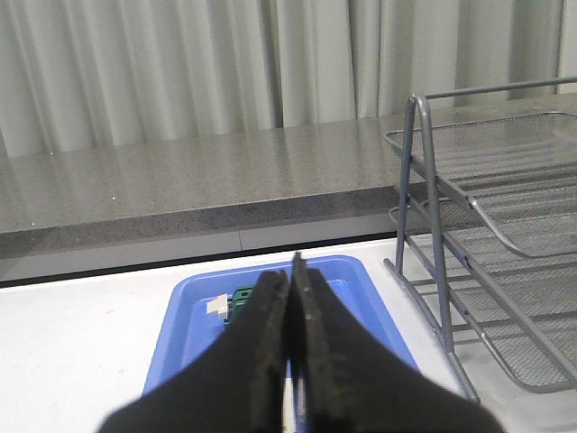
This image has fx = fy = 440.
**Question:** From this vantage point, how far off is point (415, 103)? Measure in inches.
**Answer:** 17.9

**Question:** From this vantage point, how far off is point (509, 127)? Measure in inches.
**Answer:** 25.7

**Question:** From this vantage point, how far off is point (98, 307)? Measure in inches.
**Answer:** 25.0

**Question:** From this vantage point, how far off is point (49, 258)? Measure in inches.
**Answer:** 28.1

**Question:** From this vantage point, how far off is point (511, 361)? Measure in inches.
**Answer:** 17.8

